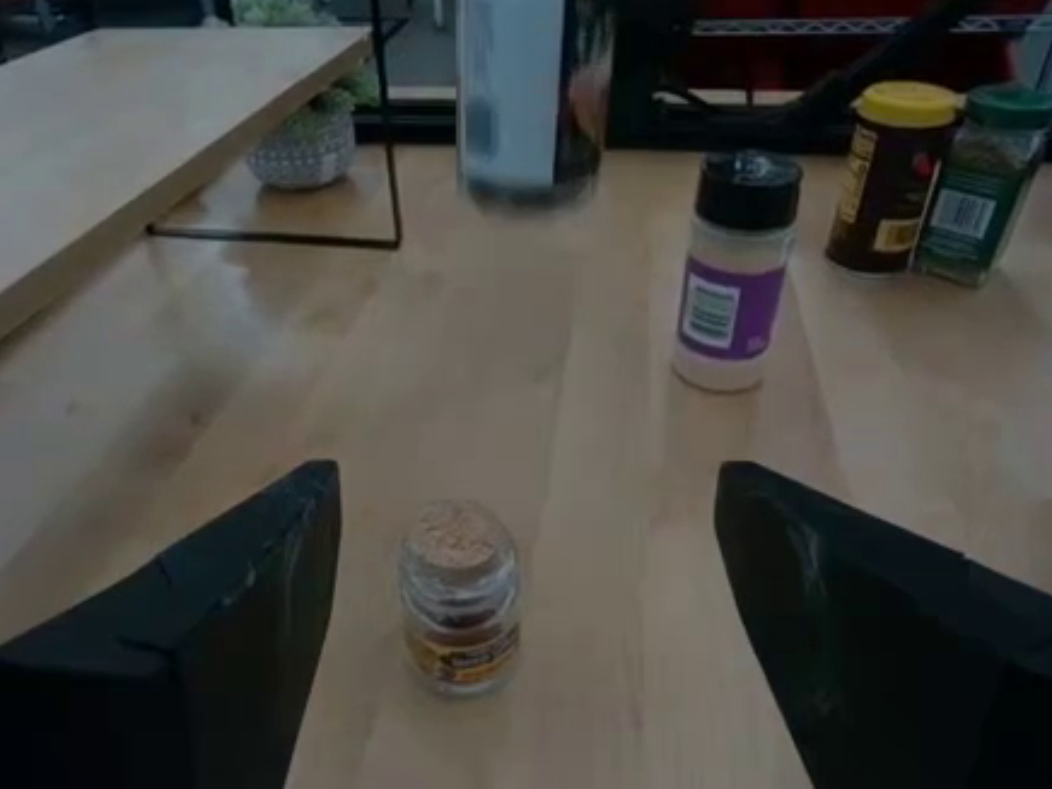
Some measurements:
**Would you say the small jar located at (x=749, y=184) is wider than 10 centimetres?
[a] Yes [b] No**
b

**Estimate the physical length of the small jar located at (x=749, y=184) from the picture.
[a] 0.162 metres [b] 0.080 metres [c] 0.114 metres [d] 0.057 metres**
c

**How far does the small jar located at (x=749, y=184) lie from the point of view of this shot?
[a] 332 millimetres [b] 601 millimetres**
a

